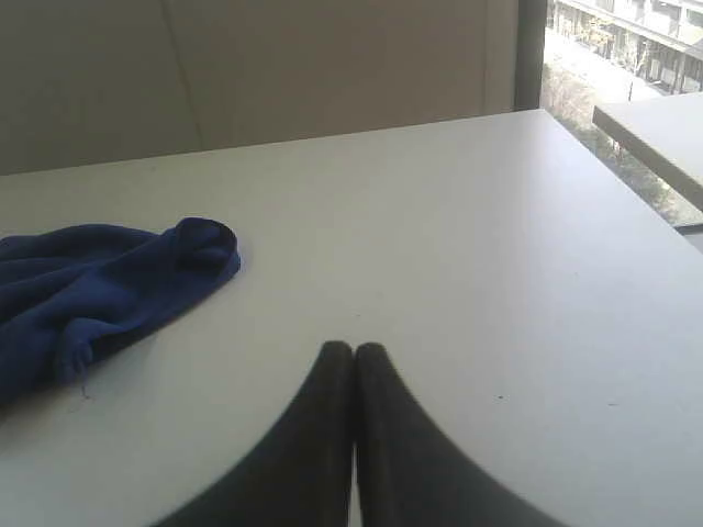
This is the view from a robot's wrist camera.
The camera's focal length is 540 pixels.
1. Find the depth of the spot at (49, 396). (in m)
about 0.371 metres
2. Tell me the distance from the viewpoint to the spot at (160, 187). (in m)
about 0.664 metres
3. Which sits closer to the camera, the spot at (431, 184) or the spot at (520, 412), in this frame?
the spot at (520, 412)
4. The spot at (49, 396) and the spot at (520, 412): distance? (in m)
about 0.307 metres
